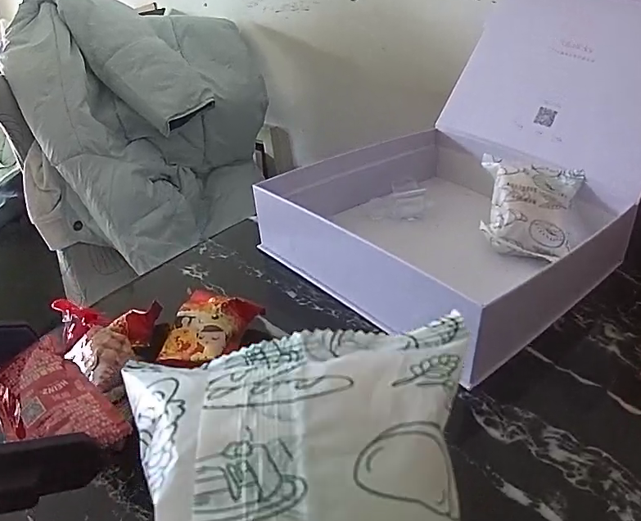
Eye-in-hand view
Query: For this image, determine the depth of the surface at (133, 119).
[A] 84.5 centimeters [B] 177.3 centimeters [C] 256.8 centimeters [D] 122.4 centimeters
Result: A
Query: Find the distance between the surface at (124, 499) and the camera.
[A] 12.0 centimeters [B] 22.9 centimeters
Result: B
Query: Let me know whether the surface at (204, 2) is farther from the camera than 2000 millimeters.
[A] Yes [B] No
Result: B
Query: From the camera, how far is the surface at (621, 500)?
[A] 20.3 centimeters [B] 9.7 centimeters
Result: A
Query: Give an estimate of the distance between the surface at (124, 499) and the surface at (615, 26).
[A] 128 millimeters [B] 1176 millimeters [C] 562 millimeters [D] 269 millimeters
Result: C
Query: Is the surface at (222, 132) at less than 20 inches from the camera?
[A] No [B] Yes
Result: A
